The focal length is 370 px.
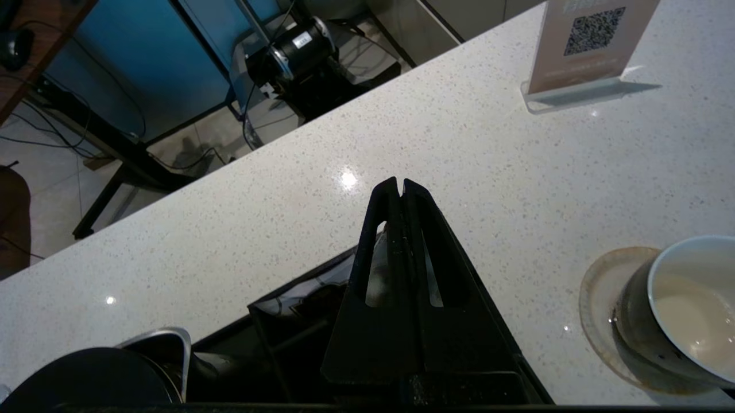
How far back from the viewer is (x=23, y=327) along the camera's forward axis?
42.5 centimetres

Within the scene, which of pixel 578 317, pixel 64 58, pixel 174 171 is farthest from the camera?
pixel 174 171

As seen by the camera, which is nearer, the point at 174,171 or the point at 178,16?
the point at 178,16

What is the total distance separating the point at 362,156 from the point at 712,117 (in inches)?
14.24

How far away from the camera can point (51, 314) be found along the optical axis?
42.5 cm

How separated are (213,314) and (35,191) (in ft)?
5.646

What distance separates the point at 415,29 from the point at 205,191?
1.050m

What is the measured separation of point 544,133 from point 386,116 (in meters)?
0.179

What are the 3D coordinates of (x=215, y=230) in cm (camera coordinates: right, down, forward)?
(-17.5, 2.5, 42.9)

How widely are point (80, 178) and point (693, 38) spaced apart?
1921 millimetres

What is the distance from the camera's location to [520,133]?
40.9cm

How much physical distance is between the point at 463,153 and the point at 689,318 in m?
0.242

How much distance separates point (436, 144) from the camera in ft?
1.390

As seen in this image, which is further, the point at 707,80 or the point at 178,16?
the point at 178,16

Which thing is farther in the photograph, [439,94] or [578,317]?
[439,94]

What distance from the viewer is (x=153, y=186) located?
55.14 inches

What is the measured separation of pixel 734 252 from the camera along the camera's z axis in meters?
0.241

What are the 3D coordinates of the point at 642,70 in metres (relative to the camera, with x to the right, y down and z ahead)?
(0.307, -0.155, 0.412)

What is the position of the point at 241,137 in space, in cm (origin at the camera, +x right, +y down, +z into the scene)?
(-50.5, -29.0, 149.6)

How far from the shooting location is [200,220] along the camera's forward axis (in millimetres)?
439

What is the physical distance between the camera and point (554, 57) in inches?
14.79

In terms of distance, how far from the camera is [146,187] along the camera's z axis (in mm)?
1424

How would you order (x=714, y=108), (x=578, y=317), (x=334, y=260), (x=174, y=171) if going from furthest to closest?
(x=174, y=171) → (x=714, y=108) → (x=578, y=317) → (x=334, y=260)
